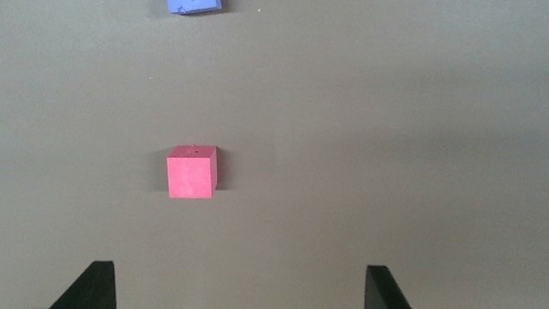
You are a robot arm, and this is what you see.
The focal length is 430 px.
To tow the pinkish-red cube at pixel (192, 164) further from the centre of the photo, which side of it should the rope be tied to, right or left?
Left.
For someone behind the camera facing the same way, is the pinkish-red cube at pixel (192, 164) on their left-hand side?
Yes.
